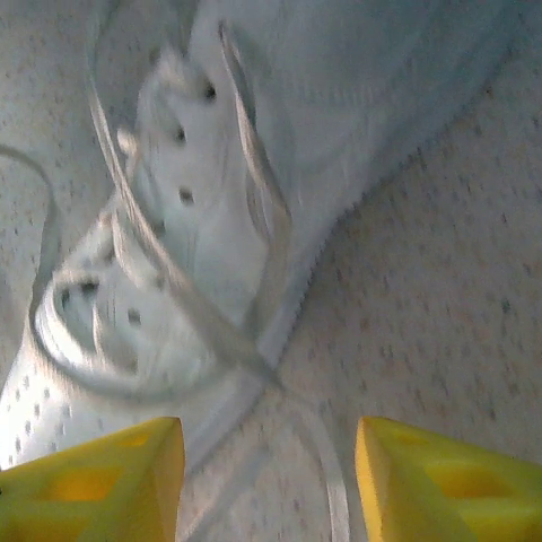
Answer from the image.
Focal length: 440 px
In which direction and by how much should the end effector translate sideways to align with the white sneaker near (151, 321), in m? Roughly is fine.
Something like 0.03 m left.

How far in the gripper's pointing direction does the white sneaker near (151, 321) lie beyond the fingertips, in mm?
40 mm ahead.

